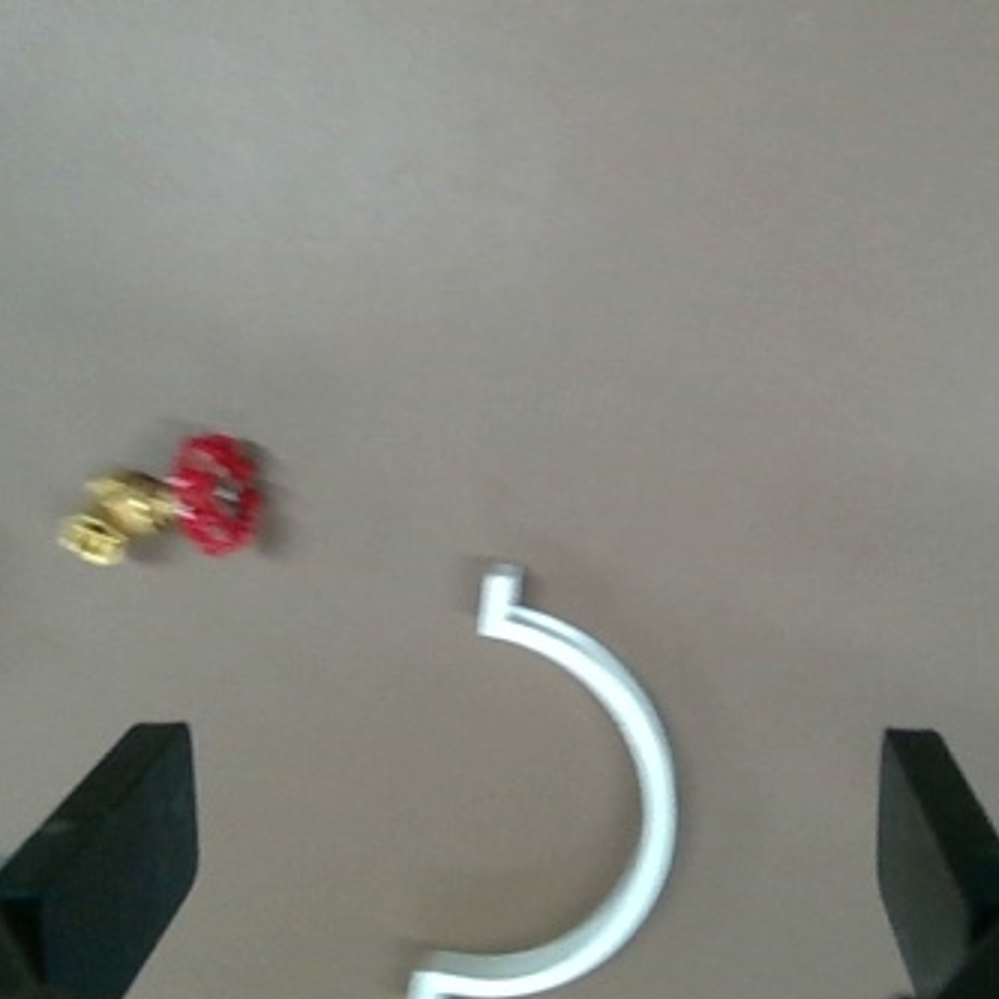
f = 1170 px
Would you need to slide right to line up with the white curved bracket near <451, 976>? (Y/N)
N

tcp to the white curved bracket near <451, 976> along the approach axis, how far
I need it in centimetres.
Approx. 30.5 cm

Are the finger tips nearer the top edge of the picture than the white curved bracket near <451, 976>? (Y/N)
Y

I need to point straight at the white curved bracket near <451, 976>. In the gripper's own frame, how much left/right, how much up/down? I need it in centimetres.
Left 5.7 cm, then down 23.0 cm

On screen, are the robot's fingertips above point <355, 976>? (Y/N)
Y

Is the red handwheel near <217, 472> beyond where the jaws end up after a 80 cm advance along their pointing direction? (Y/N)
N

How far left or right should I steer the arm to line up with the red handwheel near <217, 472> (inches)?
Left 6.0 in

